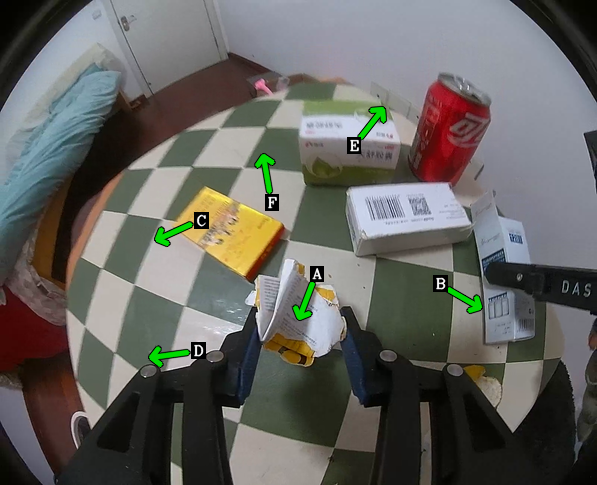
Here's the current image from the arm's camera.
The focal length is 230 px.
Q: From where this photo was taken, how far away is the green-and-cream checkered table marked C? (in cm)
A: 22.6 centimetres
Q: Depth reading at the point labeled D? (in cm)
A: 17.2 centimetres
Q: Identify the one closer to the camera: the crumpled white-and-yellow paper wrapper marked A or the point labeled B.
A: the crumpled white-and-yellow paper wrapper marked A
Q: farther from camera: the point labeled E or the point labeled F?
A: the point labeled F
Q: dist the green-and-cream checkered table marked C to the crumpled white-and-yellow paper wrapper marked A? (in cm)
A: 20.8 centimetres
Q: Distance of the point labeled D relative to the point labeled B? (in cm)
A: 32.1 centimetres
